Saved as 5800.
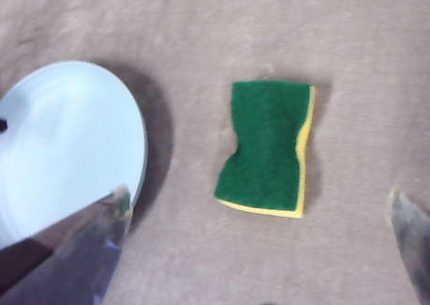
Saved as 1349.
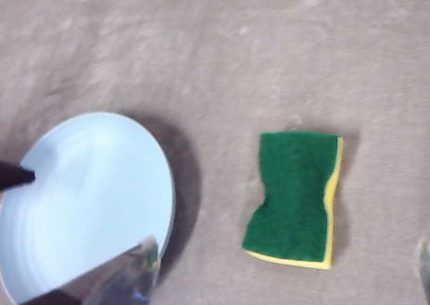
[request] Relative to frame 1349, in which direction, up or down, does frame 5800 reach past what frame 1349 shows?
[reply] Down
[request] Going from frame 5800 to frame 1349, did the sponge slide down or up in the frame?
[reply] Down
